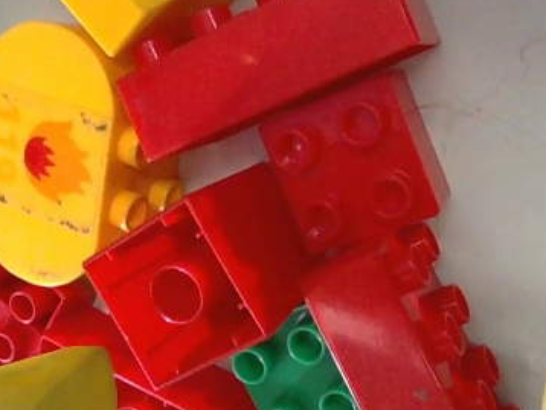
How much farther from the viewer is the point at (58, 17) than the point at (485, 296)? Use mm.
~28 millimeters
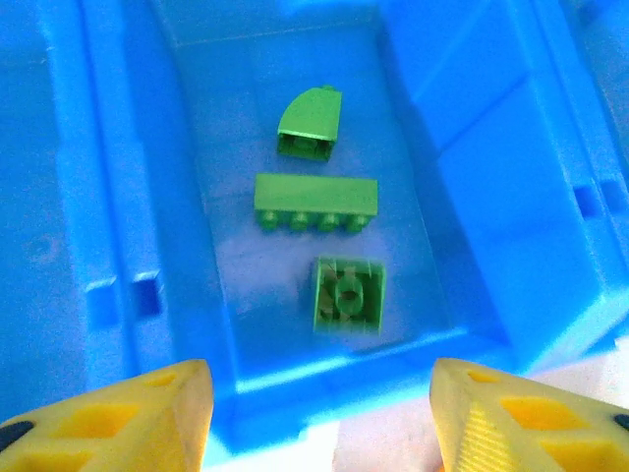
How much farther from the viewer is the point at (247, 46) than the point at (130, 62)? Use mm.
~116 millimeters
